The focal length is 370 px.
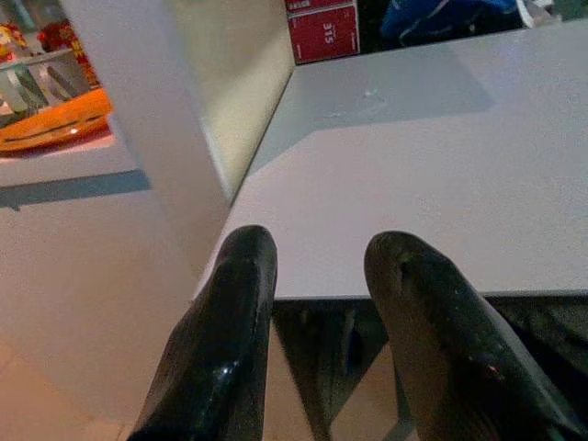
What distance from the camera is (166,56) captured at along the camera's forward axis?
317 millimetres

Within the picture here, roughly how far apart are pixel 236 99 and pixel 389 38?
55.2cm

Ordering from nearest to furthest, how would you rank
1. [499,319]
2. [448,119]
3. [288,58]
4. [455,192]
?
1. [499,319]
2. [455,192]
3. [448,119]
4. [288,58]

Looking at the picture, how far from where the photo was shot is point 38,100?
67.6 centimetres

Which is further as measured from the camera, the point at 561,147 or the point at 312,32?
the point at 312,32

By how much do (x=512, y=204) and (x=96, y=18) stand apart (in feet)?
1.21

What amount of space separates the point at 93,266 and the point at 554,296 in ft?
1.91

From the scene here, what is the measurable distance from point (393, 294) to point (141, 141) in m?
0.36

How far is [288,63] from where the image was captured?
0.72 meters

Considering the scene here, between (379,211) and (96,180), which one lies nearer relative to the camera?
(379,211)

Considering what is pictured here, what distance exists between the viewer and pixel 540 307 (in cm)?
21.3

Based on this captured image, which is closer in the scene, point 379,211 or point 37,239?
point 379,211

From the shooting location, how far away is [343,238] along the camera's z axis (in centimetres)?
28.8

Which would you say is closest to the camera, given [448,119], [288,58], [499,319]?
[499,319]

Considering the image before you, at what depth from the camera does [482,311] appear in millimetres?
64

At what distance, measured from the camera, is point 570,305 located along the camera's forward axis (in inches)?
8.21

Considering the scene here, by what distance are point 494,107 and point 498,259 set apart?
0.906 ft

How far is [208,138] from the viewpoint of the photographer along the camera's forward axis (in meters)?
0.36

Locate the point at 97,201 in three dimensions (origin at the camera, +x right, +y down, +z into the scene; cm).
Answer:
(-24.9, -1.8, 47.1)

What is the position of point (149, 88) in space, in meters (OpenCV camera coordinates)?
(-0.132, -0.117, 0.340)

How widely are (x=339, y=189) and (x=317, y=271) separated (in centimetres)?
11.2

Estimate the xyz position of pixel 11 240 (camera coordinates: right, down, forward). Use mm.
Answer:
(-433, 38, 567)

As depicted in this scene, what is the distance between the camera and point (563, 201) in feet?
0.88
